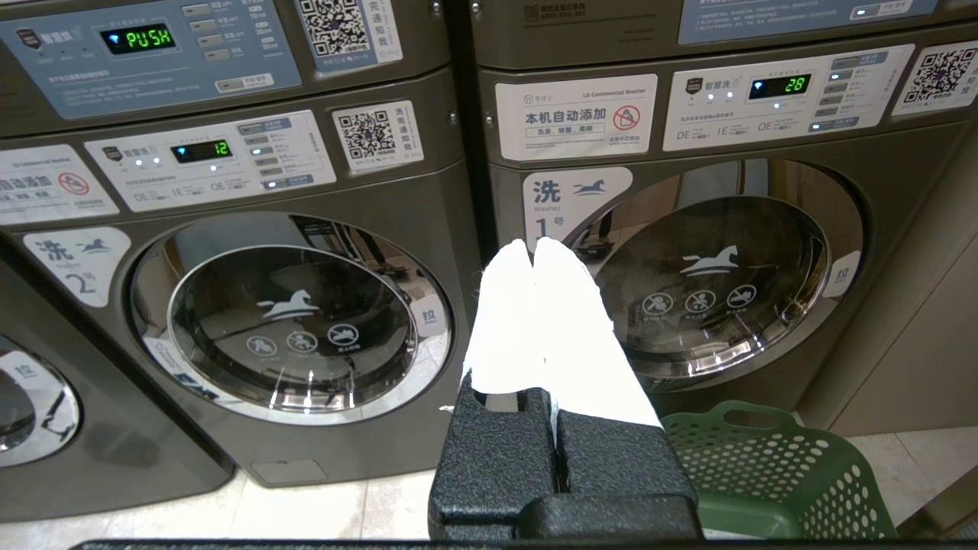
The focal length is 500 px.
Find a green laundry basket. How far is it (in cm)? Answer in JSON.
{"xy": [782, 478], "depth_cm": 106.3}
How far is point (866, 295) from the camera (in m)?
0.911
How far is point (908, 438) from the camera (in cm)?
128.0
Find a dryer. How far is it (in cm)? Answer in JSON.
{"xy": [728, 173], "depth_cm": 67.3}
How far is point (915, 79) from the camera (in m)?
0.598
